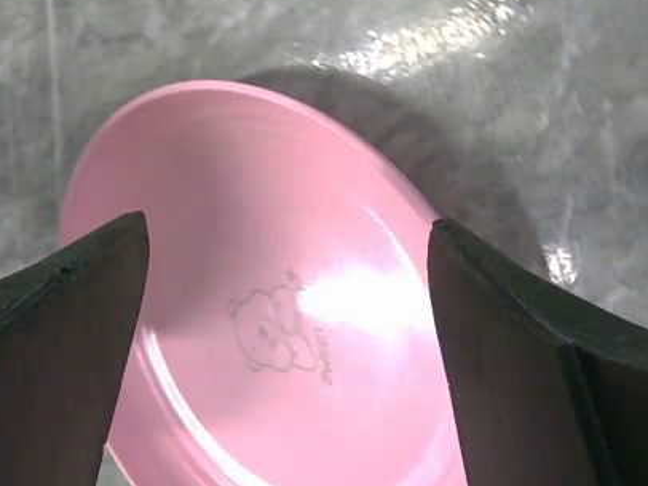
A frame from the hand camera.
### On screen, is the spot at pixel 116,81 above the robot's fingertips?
Yes.

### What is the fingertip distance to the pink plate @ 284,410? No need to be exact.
Roughly 5 in.

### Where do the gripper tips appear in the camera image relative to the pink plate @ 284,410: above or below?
Above.

